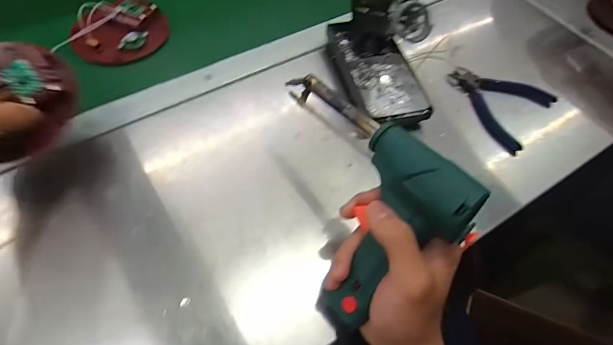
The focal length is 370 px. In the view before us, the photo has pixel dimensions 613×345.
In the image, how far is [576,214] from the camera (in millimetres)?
962

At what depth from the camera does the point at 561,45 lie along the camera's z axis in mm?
571

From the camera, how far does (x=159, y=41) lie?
0.47 m

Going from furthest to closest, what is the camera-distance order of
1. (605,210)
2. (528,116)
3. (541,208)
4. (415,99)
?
(541,208)
(605,210)
(528,116)
(415,99)

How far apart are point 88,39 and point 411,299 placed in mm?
464

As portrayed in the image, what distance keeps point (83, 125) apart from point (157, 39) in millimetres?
162

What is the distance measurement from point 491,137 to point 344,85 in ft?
0.61

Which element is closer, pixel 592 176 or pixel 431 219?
pixel 431 219

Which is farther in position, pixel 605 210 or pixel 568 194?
pixel 568 194

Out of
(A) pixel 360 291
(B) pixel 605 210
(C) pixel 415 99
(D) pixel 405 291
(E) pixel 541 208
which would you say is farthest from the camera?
(E) pixel 541 208

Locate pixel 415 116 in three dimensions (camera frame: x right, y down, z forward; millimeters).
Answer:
(117, -61, 406)

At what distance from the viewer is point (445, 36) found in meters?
0.52

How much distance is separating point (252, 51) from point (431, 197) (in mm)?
325

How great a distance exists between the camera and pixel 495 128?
43.9 centimetres

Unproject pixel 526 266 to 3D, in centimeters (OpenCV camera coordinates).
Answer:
(66.5, 28.5, 115.2)

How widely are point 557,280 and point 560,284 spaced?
0.01 meters

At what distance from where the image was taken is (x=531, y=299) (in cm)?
115.5

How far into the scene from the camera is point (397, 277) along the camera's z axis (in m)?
0.24

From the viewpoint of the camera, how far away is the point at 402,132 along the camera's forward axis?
269mm

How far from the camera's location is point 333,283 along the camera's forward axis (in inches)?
11.12

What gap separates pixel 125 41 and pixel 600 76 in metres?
0.63

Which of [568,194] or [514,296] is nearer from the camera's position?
[568,194]

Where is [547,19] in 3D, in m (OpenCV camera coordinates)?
(0.364, -0.231, 0.576)
